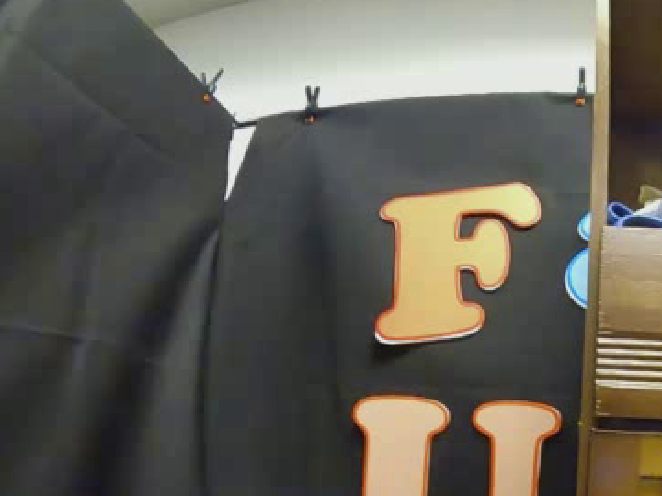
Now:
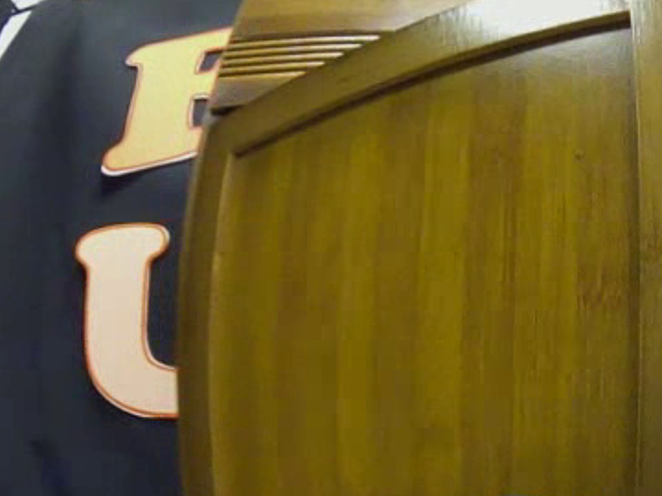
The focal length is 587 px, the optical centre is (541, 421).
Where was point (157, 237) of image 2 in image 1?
[439, 415]
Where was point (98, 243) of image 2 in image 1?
[376, 410]
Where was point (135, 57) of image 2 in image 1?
[389, 210]
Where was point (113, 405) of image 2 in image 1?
out of view
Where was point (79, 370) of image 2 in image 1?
out of view
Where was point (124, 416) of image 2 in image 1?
out of view
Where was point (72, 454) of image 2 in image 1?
out of view
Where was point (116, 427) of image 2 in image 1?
out of view
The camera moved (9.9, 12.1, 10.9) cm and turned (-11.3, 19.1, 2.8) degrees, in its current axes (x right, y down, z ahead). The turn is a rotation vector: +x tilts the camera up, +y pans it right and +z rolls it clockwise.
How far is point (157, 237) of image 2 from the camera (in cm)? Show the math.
Match in image 1: (439, 415)
Lens distortion: too large to triangulate
Depth ≈ 66.7 cm
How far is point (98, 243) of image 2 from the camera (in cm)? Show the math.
Match in image 1: (376, 410)
Lens distortion: too large to triangulate
Depth ≈ 64.0 cm
